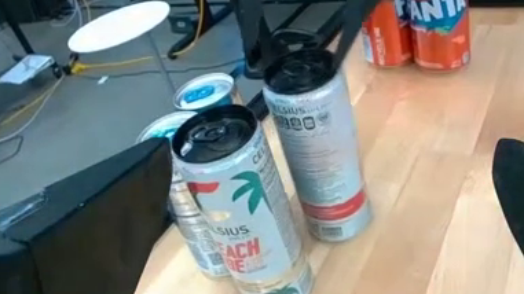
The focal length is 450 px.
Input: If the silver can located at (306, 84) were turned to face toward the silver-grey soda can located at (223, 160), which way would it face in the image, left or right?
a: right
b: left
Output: b: left
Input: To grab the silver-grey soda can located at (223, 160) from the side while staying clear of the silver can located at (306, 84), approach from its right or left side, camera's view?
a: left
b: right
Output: a: left
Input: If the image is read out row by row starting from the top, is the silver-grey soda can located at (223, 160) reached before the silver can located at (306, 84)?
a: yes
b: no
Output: b: no
